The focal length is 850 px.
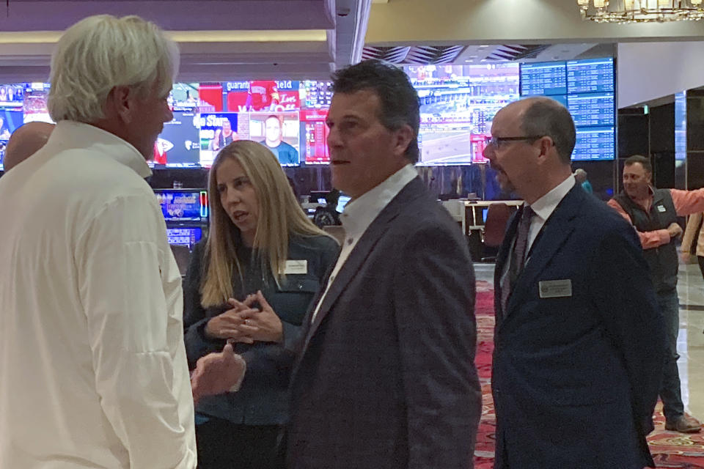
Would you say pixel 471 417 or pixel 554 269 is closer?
pixel 471 417

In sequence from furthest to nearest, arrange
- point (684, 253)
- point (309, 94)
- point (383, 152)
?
point (309, 94) → point (684, 253) → point (383, 152)

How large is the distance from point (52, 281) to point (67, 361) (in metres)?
0.14

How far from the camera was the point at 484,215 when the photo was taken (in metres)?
15.2

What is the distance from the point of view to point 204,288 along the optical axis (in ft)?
7.85

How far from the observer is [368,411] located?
1625 millimetres

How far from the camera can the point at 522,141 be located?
2492mm

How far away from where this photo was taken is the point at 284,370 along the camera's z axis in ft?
7.32

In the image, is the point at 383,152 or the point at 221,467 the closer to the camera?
the point at 383,152

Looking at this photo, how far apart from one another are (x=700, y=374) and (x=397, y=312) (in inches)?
218

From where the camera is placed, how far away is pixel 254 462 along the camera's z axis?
2244 mm

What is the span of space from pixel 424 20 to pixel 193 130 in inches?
172

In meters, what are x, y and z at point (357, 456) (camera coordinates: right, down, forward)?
(0.01, 0.43, 1.63)

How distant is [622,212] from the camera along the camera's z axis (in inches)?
205

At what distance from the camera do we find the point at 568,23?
10250mm

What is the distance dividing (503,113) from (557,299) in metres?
0.61

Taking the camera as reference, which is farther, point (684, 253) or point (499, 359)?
point (684, 253)

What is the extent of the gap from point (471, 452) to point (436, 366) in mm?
184

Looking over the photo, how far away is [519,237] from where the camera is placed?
2590 mm

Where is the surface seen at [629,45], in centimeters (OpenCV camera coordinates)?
(510, -347, 1562)

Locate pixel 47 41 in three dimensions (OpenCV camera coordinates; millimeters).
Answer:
(-3394, -2153, 9477)

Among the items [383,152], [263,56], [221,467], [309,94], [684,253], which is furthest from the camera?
[309,94]

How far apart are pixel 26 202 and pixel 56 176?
0.24ft
